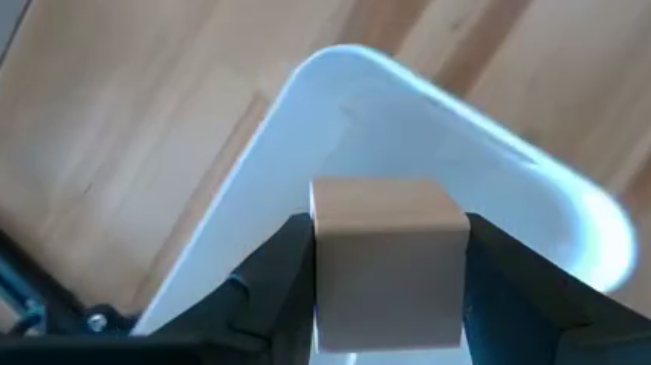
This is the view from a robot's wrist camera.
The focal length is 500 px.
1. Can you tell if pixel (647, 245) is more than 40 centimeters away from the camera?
no
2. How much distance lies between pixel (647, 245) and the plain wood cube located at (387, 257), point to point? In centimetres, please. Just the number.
20.3
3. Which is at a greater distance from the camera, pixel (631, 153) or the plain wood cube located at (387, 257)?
pixel (631, 153)
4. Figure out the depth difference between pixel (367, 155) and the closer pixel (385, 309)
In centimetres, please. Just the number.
17.4
